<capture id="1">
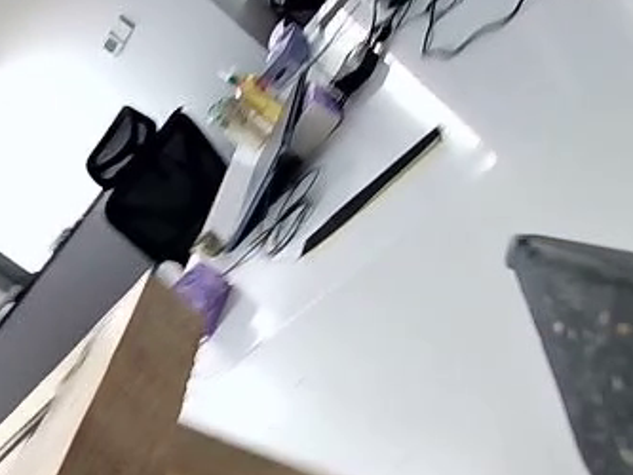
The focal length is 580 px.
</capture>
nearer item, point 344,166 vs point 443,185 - point 443,185
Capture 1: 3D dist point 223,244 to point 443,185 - 53 cm
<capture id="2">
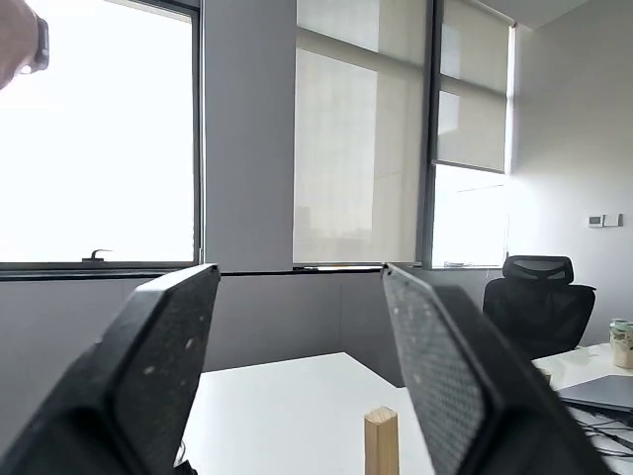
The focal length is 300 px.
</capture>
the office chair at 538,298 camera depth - 155 cm
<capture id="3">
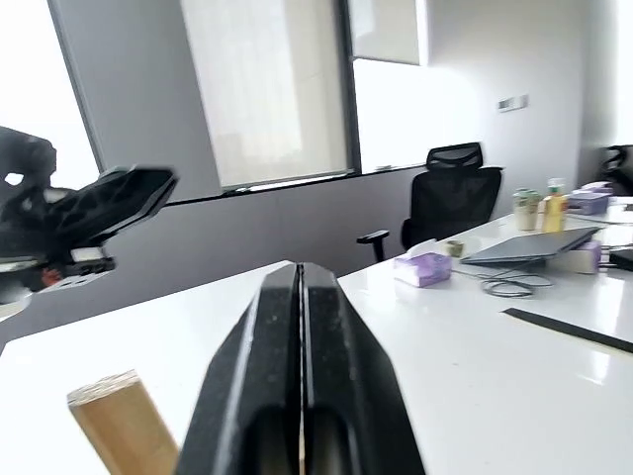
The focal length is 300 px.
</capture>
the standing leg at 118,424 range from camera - 18 cm
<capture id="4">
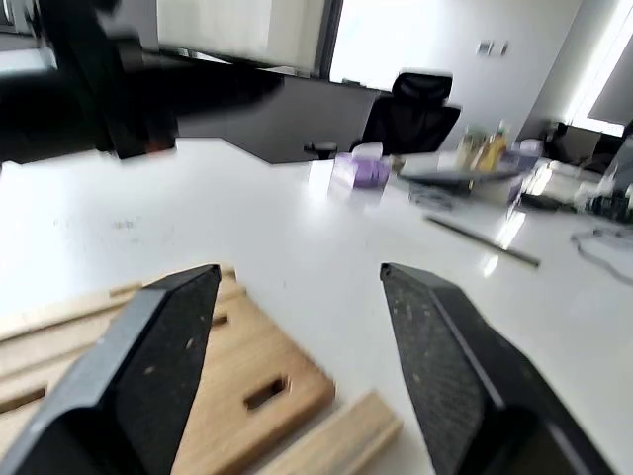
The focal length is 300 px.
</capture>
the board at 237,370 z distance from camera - 24 cm
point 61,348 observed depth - 23 cm
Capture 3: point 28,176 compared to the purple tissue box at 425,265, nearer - point 28,176
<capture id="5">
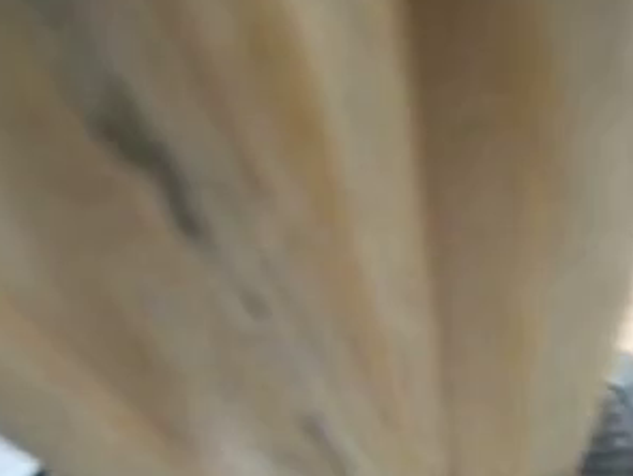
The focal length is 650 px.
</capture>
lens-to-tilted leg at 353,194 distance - 4 cm
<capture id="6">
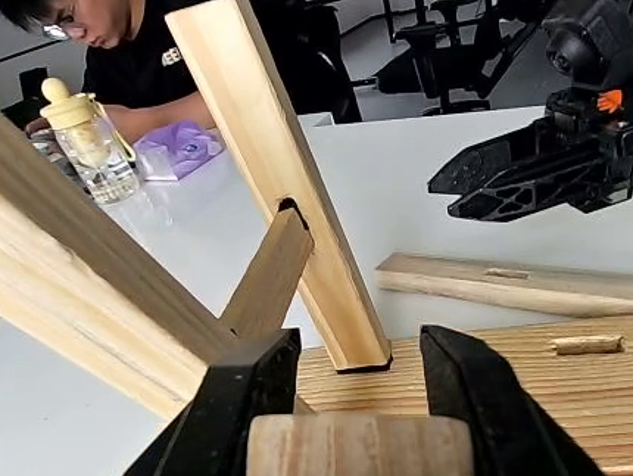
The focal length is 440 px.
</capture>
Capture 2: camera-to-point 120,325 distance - 6 cm
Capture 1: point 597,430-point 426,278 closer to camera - point 597,430
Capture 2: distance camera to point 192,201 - 152 cm
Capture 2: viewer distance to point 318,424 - 64 cm
